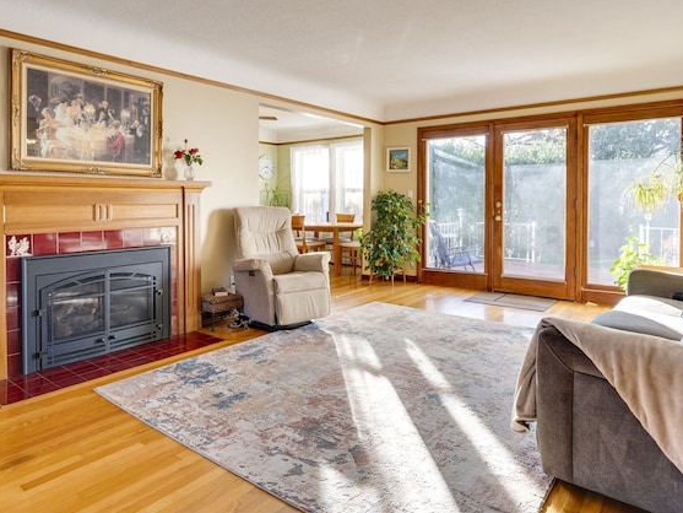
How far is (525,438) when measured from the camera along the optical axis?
2.28 meters

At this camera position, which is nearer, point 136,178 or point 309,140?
point 136,178

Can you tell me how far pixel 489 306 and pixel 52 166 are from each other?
432cm

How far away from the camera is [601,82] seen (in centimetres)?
520

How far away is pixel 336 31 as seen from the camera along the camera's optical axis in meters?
3.79

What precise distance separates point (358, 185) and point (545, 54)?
4157 mm

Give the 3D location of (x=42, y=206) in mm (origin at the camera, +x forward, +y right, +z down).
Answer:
(3144, -1981, -329)

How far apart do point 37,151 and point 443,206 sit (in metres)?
4.80

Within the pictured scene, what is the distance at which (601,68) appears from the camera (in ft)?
16.2

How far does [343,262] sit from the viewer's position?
836 centimetres

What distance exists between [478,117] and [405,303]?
2.57 metres

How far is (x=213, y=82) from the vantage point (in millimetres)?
4439

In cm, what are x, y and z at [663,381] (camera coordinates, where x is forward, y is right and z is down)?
(155, 101, 39)

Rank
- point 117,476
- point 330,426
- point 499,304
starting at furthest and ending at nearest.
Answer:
1. point 499,304
2. point 330,426
3. point 117,476

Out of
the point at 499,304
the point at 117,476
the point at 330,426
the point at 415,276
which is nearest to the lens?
the point at 117,476

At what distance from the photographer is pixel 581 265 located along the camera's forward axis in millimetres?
5508

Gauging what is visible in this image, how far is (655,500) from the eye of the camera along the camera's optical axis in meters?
1.65

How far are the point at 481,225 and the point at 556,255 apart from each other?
3.23 ft

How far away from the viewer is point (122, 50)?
3.72 m

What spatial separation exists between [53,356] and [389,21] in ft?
11.0

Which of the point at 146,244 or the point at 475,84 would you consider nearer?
the point at 146,244

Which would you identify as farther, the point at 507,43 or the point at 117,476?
the point at 507,43

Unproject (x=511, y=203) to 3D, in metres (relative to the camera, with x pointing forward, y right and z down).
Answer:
(5.99, 2.09, -0.65)
